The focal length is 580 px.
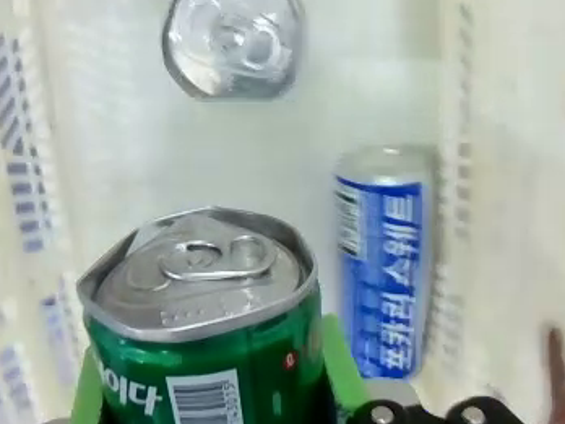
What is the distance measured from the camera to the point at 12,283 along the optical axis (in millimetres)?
281

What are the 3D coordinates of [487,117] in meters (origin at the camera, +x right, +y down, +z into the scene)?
(0.092, -0.041, 0.249)

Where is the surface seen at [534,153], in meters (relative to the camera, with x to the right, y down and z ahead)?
(0.091, -0.020, 0.198)

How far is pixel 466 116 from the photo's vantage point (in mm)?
284

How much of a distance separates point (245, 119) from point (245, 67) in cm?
13.8

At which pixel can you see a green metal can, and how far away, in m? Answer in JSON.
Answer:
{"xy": [203, 397], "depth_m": 0.108}

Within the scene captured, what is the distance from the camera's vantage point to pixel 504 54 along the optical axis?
219mm

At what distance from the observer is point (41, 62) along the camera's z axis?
32.3 cm

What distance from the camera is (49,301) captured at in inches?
12.99

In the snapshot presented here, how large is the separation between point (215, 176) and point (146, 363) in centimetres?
25.0

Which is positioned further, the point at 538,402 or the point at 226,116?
the point at 226,116

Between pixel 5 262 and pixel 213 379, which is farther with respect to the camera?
pixel 5 262

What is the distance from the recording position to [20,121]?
0.30 meters

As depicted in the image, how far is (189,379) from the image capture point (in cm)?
10.7

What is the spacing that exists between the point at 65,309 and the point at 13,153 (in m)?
0.12

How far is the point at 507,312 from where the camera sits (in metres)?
0.23

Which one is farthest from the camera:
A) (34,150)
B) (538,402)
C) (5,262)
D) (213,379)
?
(34,150)
